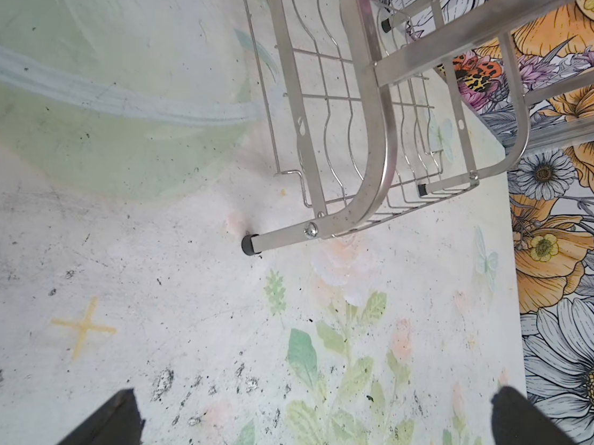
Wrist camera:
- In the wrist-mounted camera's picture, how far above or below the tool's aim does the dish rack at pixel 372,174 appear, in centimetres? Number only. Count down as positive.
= -1.4
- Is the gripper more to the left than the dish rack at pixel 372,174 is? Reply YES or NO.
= YES.
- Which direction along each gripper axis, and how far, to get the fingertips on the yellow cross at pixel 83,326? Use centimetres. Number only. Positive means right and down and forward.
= -13.2, 6.2, 9.5
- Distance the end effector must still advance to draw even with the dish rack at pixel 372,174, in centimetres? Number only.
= 12.1
